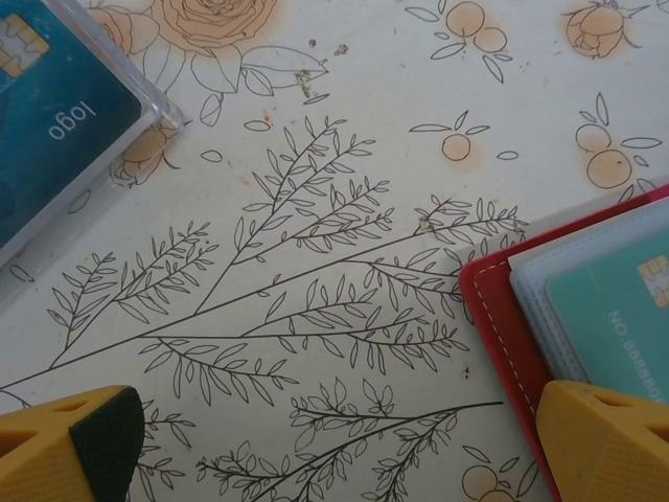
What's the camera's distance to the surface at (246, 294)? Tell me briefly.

The camera is 11.0 cm from the surface at (246, 294).

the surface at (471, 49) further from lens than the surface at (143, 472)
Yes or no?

Yes

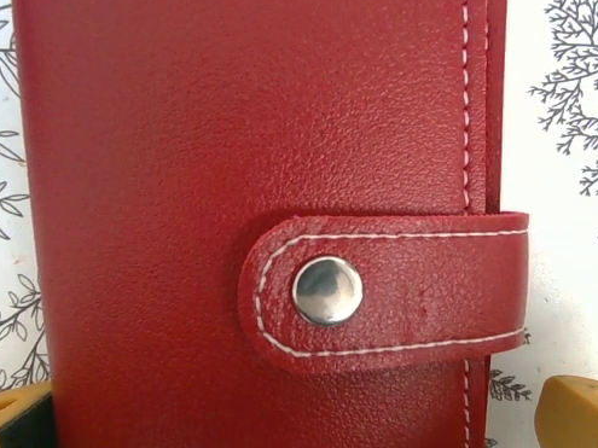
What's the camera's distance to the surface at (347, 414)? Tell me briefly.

The camera is 7.0 cm from the surface at (347, 414).

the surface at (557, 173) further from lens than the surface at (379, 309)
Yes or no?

Yes

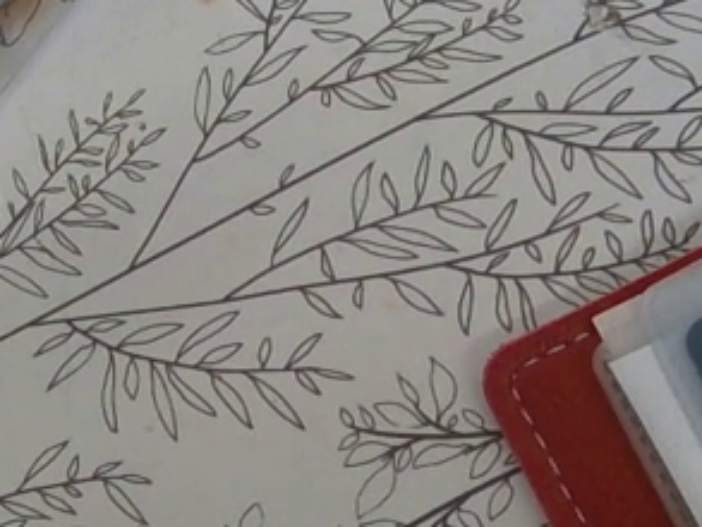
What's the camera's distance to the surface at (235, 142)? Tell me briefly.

The camera is 12.5 cm from the surface at (235, 142).

